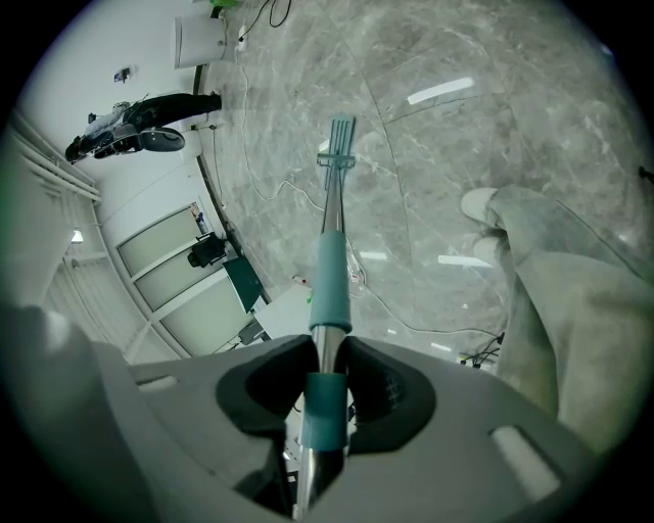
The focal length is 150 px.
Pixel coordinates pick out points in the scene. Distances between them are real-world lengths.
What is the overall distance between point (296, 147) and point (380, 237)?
65.7 cm

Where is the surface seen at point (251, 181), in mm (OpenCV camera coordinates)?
(-720, -754, 1278)

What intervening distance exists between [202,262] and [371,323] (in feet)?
11.372

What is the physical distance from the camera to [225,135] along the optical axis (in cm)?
122.5

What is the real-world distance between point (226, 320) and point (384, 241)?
4.181 metres

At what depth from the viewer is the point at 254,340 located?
3.330m

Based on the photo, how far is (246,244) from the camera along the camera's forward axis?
2.598 metres

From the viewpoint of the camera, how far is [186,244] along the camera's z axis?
265.1 cm

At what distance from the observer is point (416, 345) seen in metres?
0.834

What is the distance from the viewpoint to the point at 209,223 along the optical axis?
288.7 cm

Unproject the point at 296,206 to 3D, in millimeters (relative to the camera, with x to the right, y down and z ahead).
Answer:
(-210, -364, 993)

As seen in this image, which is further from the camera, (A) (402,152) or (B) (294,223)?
(B) (294,223)

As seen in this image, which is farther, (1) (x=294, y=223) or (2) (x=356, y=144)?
(1) (x=294, y=223)

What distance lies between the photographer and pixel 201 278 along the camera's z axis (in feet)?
9.839

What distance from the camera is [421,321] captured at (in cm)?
72.4

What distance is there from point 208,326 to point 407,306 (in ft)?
14.032

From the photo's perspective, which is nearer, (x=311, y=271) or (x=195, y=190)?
(x=311, y=271)
